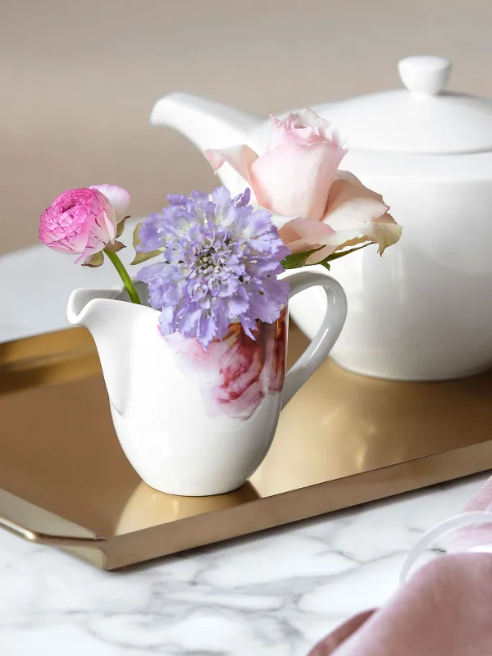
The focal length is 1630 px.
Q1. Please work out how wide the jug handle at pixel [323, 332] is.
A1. About 1.0 in

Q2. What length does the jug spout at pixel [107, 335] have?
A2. About 1.9 in

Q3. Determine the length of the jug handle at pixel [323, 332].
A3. About 2.3 in

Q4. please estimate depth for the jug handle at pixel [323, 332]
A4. About 27.2 in

